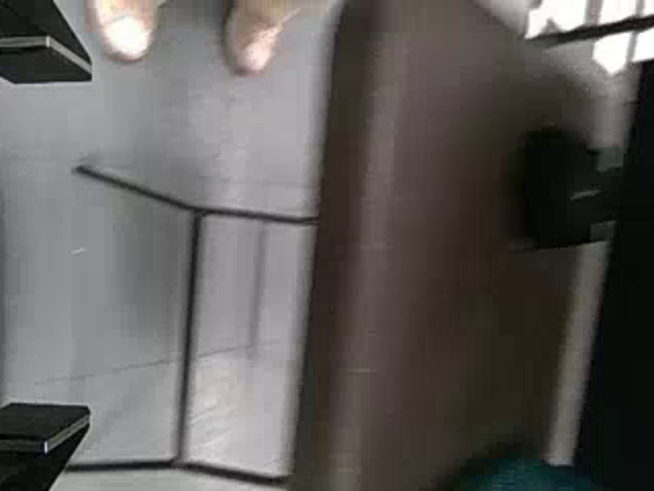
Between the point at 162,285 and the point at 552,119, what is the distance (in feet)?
2.597

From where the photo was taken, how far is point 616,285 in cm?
38.1

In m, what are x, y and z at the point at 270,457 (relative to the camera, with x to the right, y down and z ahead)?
(-0.153, 0.572, 1.186)

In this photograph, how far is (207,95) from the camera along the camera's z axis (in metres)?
0.903

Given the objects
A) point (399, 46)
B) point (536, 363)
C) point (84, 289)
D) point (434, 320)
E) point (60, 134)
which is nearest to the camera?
point (399, 46)

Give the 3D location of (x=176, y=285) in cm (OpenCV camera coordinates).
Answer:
(-31.8, 8.4, 92.0)

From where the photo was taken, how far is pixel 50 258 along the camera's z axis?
2.444 feet

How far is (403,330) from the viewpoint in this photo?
0.707 ft

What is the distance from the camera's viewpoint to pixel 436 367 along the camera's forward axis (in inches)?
9.46

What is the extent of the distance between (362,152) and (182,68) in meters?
0.796

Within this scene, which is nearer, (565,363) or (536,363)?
(536,363)

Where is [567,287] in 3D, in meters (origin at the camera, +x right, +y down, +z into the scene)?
(0.190, 0.033, 0.359)

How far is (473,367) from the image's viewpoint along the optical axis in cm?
26.9

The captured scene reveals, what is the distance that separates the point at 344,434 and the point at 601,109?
0.335 m

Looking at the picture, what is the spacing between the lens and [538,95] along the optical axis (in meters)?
0.279

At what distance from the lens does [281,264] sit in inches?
43.71

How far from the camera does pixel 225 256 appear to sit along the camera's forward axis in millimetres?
996

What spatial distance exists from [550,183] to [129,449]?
94.8 cm

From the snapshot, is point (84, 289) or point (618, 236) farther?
point (84, 289)

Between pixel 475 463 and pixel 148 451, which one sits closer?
pixel 475 463

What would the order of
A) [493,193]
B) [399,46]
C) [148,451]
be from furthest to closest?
[148,451] → [493,193] → [399,46]

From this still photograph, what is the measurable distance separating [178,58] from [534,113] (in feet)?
2.504

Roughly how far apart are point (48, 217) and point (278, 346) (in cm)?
62.8
